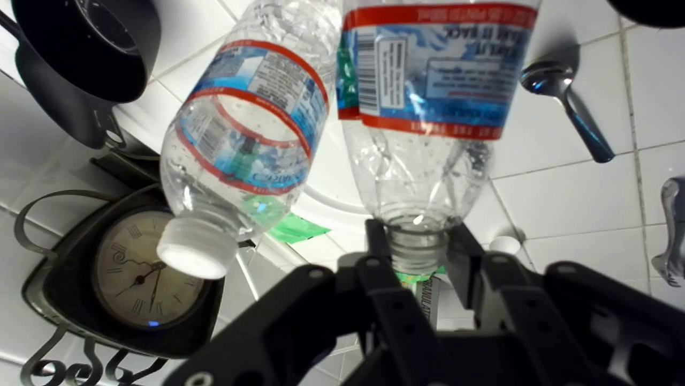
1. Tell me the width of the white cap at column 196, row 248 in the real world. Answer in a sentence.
For the white cap at column 196, row 248, the width is 27 millimetres.
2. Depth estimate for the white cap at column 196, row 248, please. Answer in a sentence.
Measured from the camera, the white cap at column 196, row 248 is 144 millimetres away.
